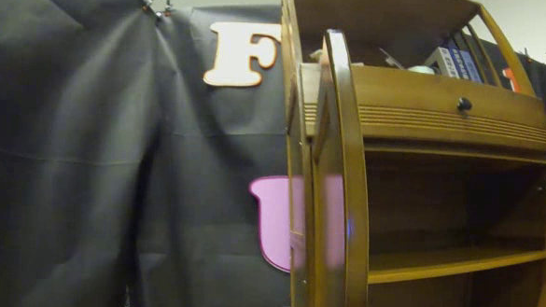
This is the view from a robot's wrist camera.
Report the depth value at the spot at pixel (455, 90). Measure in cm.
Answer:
46.9 cm or so.
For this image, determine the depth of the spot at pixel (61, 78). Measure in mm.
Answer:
The spot at pixel (61, 78) sits about 459 mm away.
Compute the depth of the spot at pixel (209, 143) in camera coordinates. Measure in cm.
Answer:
Looks like 83.1 cm.
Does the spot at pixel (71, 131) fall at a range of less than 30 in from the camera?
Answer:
yes
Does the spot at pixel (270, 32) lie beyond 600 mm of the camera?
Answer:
yes
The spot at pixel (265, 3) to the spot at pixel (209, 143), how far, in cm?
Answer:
66.1 cm or so.
